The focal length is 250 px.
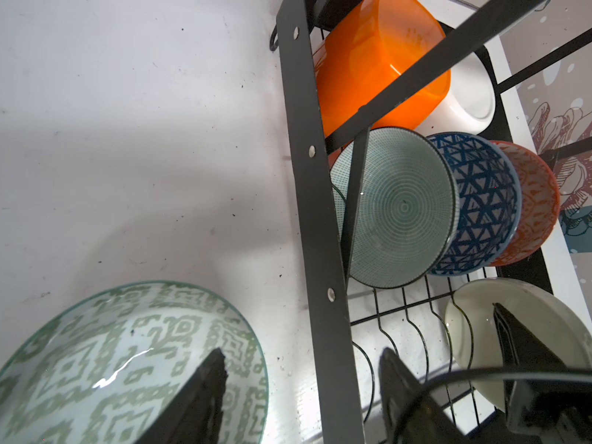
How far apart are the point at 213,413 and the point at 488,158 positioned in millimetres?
220

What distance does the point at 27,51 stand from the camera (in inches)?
6.56

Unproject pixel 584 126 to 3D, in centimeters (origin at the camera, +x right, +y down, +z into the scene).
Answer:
(56.5, -17.5, 47.5)

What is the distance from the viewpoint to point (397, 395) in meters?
0.070

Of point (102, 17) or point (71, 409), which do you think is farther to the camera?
point (102, 17)

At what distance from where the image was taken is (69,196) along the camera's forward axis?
0.536 ft

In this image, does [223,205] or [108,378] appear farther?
[223,205]

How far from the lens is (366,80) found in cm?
18.6

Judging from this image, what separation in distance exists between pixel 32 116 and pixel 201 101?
0.107 meters

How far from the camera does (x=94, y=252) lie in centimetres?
16.4

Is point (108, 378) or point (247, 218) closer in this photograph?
point (108, 378)

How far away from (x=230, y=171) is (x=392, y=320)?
0.682 feet

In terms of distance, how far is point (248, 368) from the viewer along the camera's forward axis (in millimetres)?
150

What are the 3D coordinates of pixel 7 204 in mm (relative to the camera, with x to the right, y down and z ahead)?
(-171, -10, 150)

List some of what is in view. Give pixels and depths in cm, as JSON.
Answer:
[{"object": "matte tabletop", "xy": [100, 134], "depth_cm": 17.6}, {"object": "glazed green-patterned bowl", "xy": [100, 365], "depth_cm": 14.5}]

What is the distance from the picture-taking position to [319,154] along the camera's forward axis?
16.3 cm

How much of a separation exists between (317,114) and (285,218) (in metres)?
0.091

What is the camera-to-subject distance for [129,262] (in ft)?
0.562
